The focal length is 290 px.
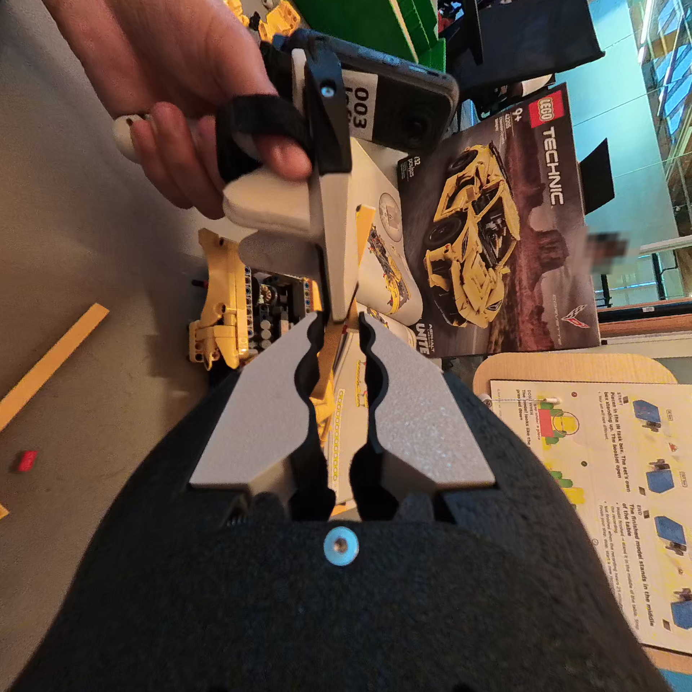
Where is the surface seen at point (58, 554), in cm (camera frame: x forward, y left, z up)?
(15.9, 15.7, -11.4)

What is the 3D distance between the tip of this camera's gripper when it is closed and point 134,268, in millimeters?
158

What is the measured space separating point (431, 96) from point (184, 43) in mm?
136

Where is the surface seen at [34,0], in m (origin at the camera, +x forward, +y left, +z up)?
(0.173, 0.186, 0.206)

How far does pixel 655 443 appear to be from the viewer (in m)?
0.35

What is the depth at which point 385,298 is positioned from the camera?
0.41m

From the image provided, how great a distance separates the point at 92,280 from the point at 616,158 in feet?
17.33

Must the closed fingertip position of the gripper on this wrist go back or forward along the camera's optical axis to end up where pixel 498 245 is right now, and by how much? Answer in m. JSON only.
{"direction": "forward", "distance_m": 0.303}

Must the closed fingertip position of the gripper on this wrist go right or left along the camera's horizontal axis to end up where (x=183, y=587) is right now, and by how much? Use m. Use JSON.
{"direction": "left", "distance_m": 0.024}

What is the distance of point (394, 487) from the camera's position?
2.81 inches

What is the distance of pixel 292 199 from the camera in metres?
0.13

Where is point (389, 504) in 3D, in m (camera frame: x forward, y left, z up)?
(0.317, -0.047, -0.173)

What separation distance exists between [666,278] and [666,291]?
0.16m

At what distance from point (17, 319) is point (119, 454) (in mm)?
93

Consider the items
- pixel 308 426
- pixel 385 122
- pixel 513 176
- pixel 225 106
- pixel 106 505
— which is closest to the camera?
pixel 308 426

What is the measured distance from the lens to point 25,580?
148 mm

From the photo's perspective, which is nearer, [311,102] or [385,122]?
[311,102]

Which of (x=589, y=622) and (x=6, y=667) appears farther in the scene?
(x=6, y=667)

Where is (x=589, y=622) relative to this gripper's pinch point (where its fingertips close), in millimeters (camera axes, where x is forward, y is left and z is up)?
(-108, -38, -57)

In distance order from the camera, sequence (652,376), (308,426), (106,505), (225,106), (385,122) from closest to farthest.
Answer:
(308,426), (225,106), (106,505), (385,122), (652,376)

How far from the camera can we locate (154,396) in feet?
0.67

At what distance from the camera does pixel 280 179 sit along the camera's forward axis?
0.14m

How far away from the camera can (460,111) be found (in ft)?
8.66

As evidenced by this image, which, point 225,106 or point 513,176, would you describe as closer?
point 225,106

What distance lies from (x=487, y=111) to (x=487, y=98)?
0.07m

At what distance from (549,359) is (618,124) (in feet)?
16.82

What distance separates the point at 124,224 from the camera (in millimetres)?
198
